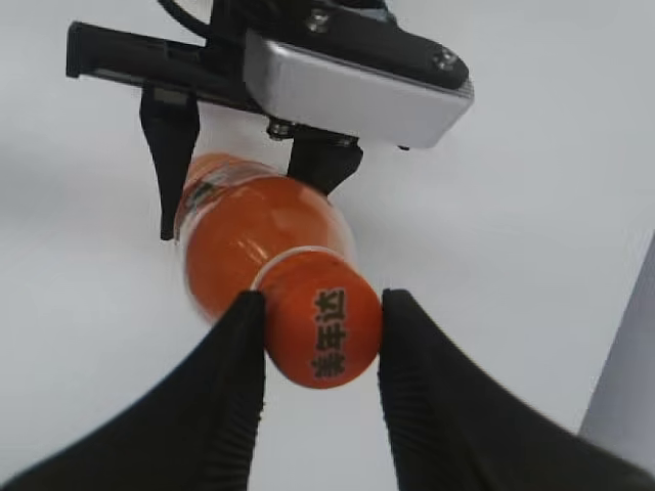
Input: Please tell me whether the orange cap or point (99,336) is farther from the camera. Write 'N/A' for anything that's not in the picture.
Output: Point (99,336).
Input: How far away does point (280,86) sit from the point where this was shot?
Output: Around 14.3 cm.
